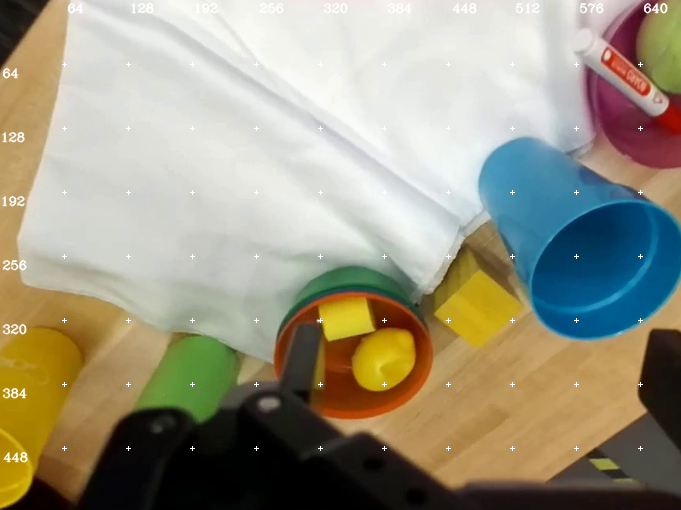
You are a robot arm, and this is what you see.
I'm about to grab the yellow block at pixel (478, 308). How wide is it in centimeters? 6.0
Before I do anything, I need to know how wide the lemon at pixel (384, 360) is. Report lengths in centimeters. 5.0
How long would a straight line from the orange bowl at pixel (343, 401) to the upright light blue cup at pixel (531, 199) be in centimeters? 23.8
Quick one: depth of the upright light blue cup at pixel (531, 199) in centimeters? 34.8
